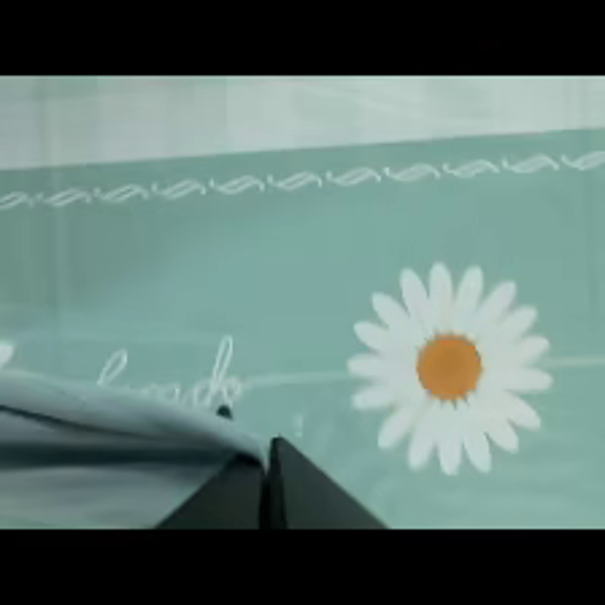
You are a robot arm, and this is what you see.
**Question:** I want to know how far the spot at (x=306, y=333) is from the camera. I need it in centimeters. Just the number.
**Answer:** 38.9

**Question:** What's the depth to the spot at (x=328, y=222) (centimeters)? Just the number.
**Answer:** 38.9

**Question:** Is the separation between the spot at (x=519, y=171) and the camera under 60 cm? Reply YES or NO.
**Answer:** YES

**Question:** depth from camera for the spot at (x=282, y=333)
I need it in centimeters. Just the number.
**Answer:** 38.9

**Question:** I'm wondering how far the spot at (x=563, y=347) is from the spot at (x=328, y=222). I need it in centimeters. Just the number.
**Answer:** 16.6

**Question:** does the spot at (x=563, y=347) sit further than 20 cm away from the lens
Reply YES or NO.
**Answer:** YES

